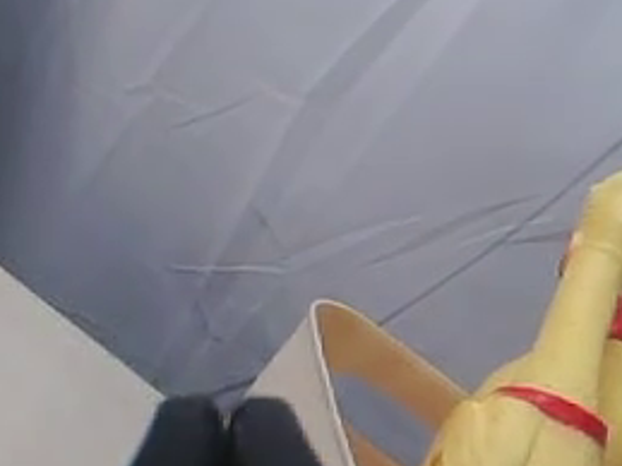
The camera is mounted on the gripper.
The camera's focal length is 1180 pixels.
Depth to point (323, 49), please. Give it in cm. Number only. 80.1
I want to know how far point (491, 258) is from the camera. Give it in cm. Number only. 82.9
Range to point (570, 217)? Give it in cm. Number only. 81.8
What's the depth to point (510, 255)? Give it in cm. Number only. 82.7
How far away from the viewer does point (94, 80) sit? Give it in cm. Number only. 84.7
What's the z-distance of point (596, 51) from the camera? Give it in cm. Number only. 78.5
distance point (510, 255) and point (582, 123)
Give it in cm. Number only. 10.2
